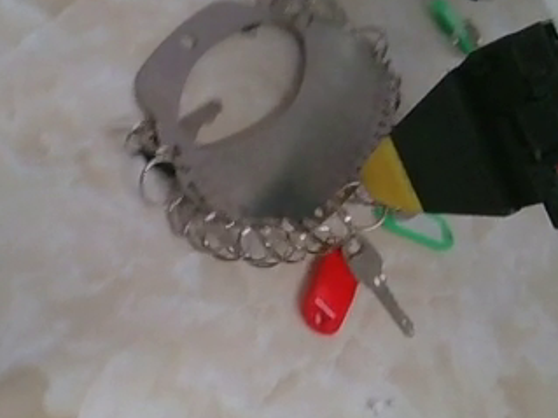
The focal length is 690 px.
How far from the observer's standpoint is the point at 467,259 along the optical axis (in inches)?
15.01

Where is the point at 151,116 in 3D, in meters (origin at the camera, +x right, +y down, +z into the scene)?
(-0.060, -0.043, 0.318)

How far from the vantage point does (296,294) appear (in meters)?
0.315

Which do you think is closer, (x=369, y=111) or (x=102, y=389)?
(x=102, y=389)

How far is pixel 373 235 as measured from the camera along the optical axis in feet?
1.165

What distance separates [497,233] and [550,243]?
0.040m

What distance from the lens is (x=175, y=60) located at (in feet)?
1.119

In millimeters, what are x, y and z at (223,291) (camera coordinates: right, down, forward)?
(-24, 35, 296)

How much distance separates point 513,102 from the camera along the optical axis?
0.876 ft

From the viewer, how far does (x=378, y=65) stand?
41.7 cm

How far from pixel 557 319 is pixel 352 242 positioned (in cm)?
13.2

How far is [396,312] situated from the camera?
34.0cm

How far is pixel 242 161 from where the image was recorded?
33.3 centimetres

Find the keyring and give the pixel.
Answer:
[303, 154]

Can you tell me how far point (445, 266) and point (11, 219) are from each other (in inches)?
8.69

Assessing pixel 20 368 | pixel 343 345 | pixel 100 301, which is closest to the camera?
pixel 20 368

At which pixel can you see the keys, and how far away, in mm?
[333, 292], 319 mm

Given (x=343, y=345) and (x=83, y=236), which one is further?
(x=343, y=345)

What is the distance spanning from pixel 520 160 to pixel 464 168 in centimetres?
2.0
